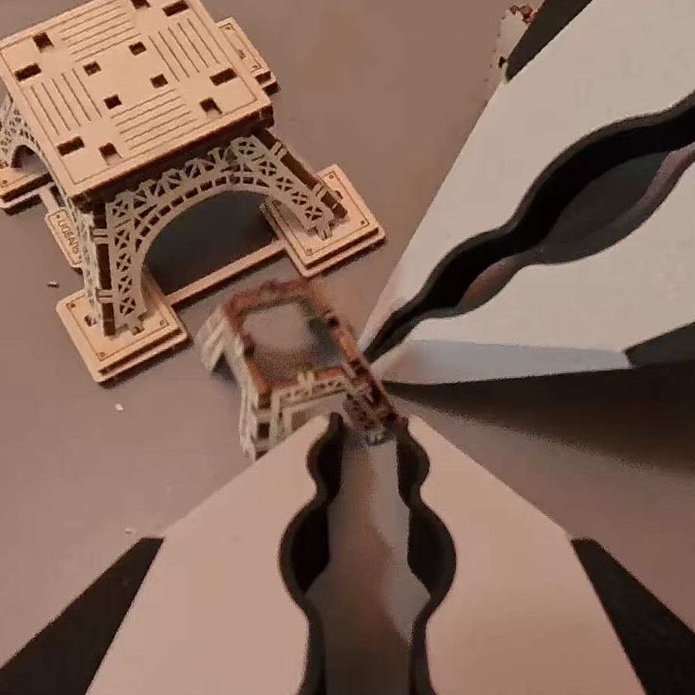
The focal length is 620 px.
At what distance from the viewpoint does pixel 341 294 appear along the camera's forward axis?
0.171 metres

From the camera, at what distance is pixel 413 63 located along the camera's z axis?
0.678ft

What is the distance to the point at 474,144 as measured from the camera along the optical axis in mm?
133

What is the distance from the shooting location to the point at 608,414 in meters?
0.154
